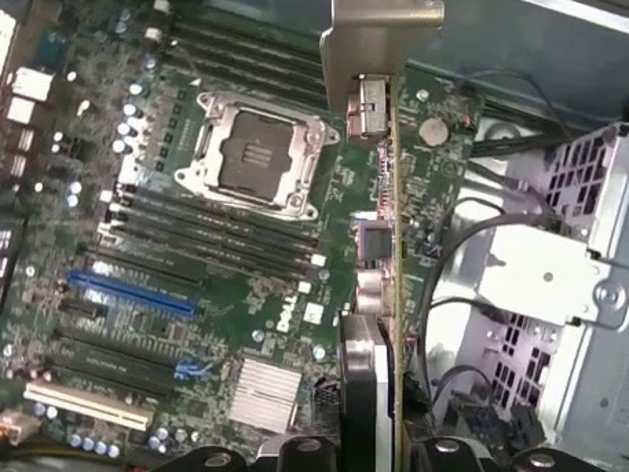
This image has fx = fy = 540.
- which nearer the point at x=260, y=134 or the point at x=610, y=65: point at x=610, y=65
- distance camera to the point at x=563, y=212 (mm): 347
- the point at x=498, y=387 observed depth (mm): 367
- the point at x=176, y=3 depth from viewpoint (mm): 381
